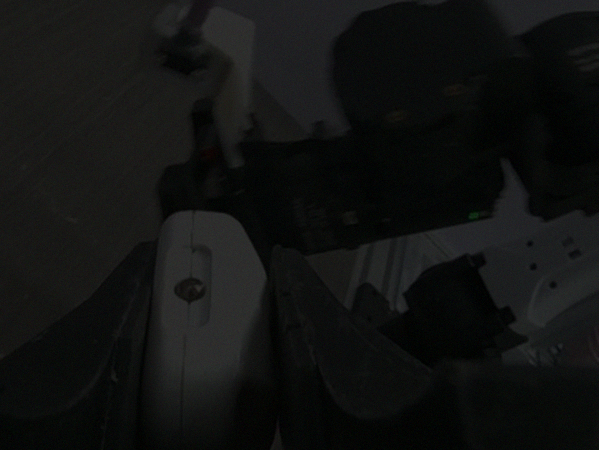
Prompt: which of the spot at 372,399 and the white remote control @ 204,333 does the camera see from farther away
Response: white remote control @ 204,333

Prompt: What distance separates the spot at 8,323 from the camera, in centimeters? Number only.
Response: 39.9

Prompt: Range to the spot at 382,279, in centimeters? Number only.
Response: 74.9

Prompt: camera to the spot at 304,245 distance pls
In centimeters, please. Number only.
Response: 32.9

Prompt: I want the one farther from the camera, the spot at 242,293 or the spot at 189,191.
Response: spot at 189,191

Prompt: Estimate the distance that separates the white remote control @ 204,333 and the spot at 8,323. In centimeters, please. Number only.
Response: 33.9

